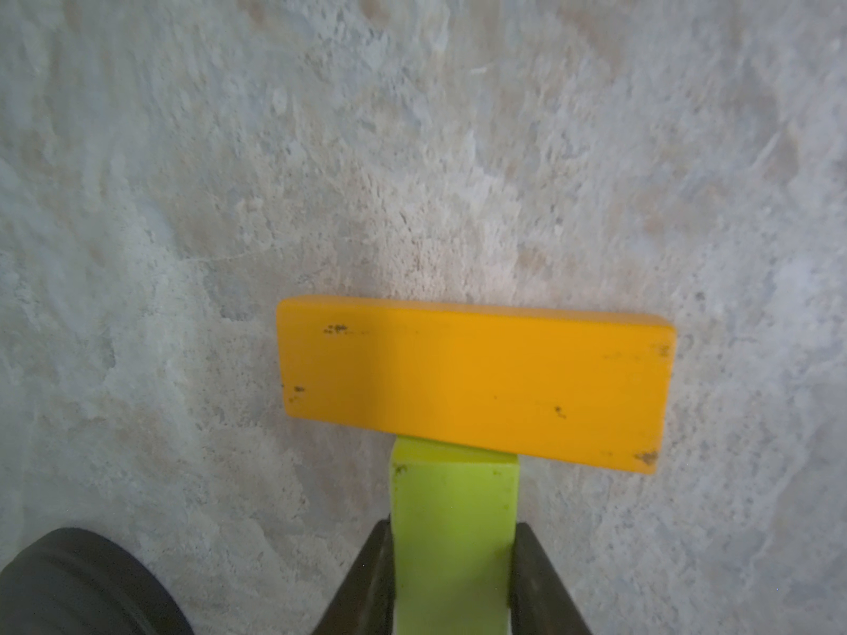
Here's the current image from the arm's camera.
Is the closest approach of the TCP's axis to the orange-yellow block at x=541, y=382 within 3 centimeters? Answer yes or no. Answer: no
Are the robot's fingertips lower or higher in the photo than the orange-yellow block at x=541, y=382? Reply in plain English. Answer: In the photo, the robot's fingertips appear lower than the orange-yellow block at x=541, y=382.
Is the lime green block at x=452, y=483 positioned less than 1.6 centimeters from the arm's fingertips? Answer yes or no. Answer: no
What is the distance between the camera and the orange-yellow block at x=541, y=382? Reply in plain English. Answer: About 7.5 centimeters from the camera.
